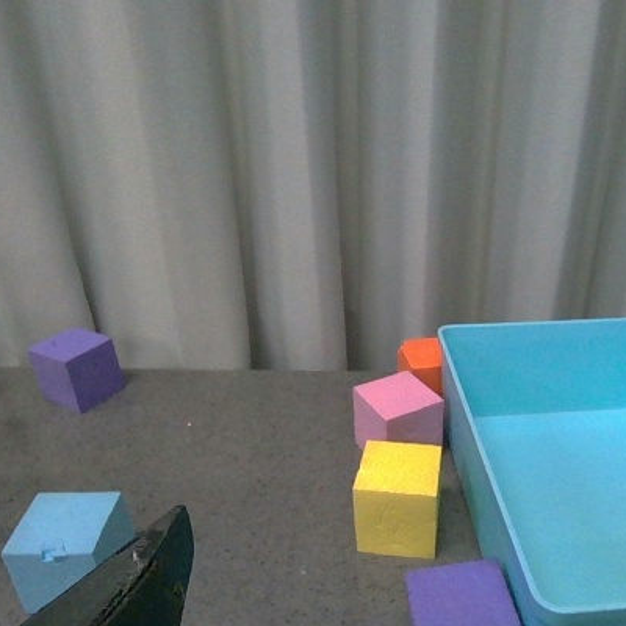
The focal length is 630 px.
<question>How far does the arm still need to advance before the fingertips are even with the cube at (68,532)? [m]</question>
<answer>0.225 m from the fingertips.</answer>
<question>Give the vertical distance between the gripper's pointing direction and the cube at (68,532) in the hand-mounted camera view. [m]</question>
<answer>I'd say 0.218 m down.</answer>
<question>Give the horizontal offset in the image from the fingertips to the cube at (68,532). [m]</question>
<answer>Best guess: 0.216 m left.</answer>
